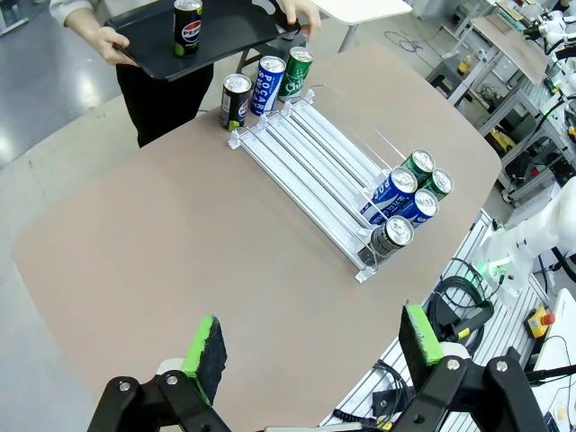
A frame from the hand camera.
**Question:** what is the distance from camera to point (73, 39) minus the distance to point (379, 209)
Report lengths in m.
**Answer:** Roughly 1.166 m farther from the camera.

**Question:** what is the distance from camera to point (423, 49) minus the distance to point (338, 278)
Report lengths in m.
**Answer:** Roughly 2.110 m farther from the camera.

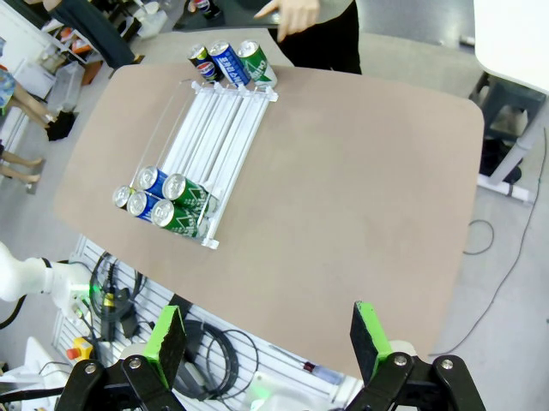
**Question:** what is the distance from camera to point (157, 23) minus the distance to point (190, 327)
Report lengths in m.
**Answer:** Roughly 1.631 m farther from the camera.

